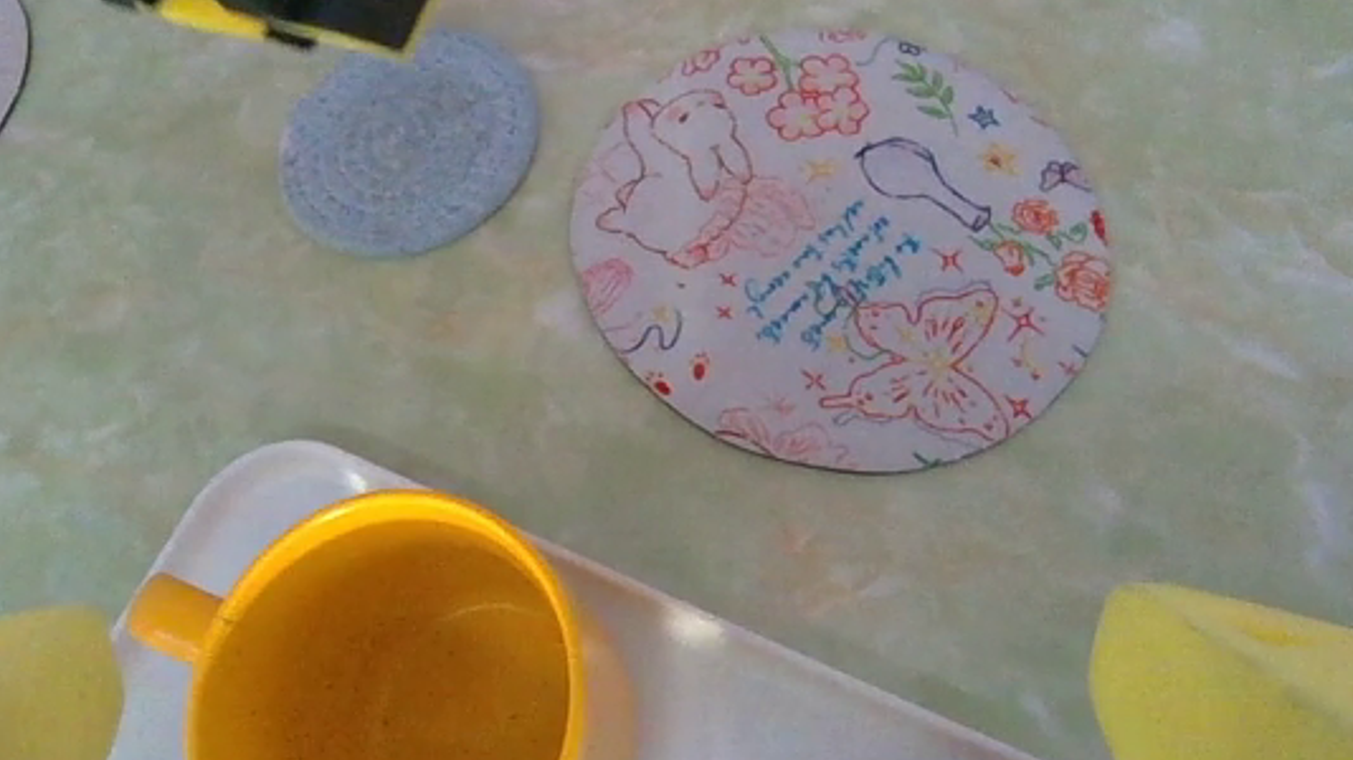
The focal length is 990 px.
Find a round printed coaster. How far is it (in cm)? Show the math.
Position in the image: (844, 244)
Opposite edges: (604, 133), (1077, 370)
Span in the image = sqrt((1077 - 604)^2 + (370 - 133)^2) = 529 px
Actual span ≈ 18.2 cm
Distance from the camera = focal length * actual span / span in the image = 990 * 18.2 / 529 = 34.1 cm
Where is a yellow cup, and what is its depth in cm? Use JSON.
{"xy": [383, 687], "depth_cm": 27.5}
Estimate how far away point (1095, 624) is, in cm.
26.8
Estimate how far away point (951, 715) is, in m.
0.262
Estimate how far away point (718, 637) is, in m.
0.274
